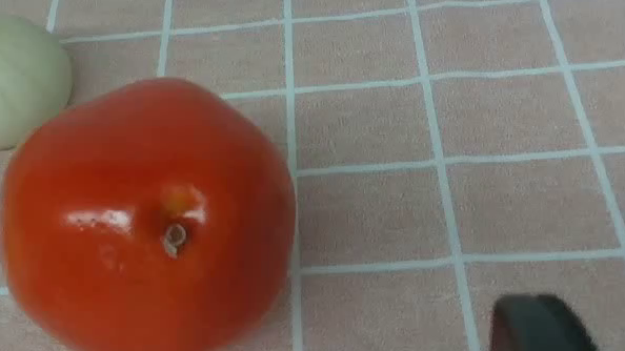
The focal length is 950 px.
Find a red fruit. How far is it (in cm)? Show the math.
Pixel: (149, 208)
Edges: (8, 283), (287, 173)
Apparent size = sqrt((287 - 8)**2 + (283 - 173)**2) = 300 px
True size ~ 7.7 cm
Distance = focal length * true size / apparent size = 950 * 7.7 / 300 = 24.4 cm
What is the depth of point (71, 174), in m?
0.234
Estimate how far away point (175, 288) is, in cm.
22.9
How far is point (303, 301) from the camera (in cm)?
28.3
